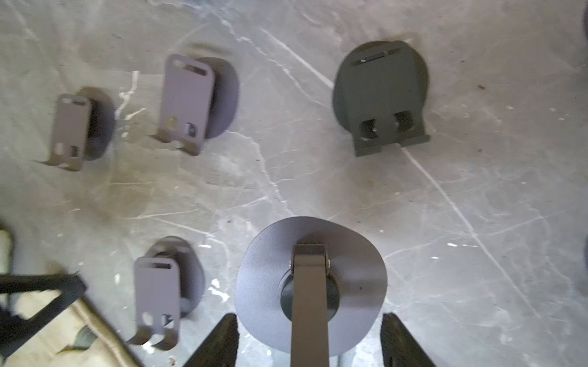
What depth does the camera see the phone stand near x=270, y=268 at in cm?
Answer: 13.6
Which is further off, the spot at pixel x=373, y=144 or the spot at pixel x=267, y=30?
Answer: spot at pixel x=267, y=30
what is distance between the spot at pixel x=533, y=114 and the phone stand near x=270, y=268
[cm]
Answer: 23.2
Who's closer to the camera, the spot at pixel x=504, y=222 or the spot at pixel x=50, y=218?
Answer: spot at pixel x=504, y=222
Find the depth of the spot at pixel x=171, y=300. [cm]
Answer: 25.5
